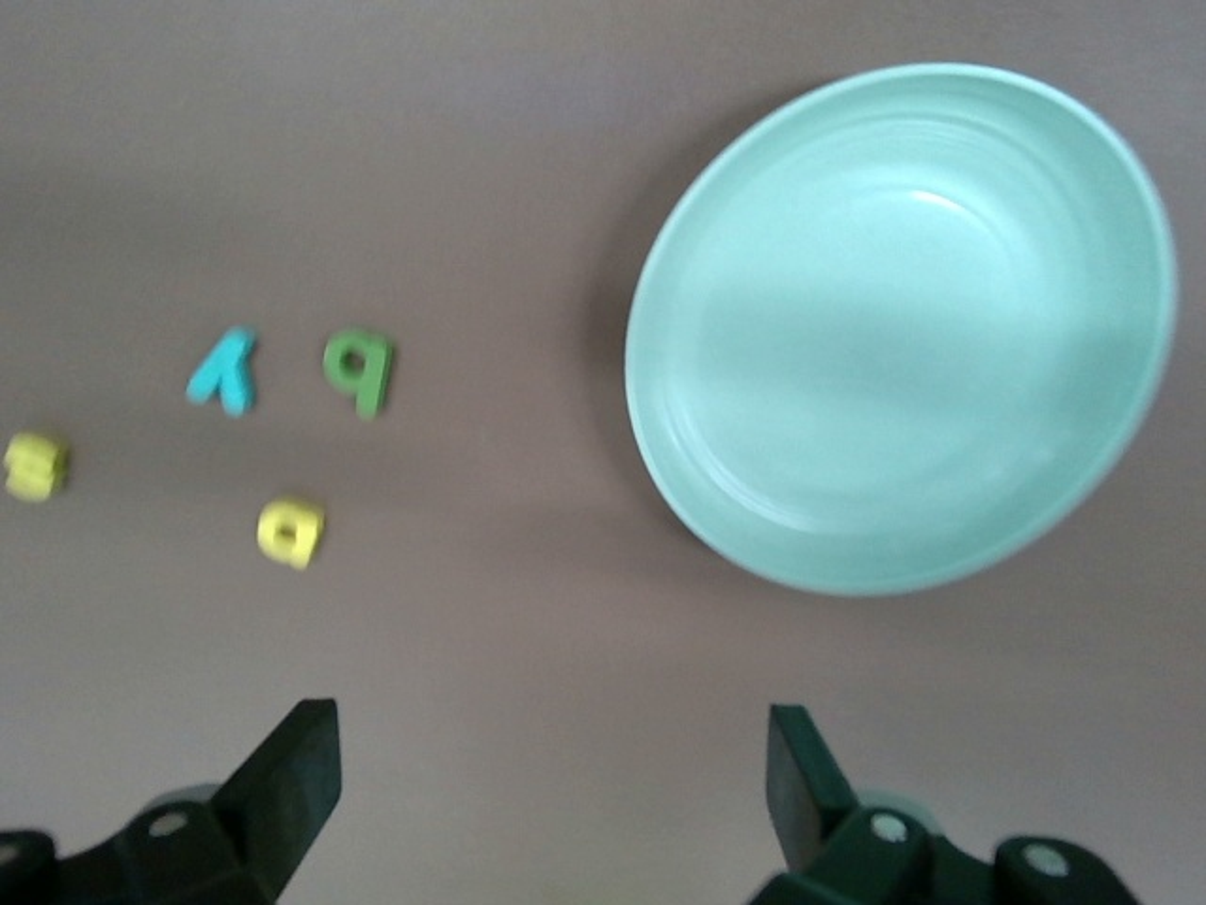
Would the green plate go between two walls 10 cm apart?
no
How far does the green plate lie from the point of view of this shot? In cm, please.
about 28.1 cm
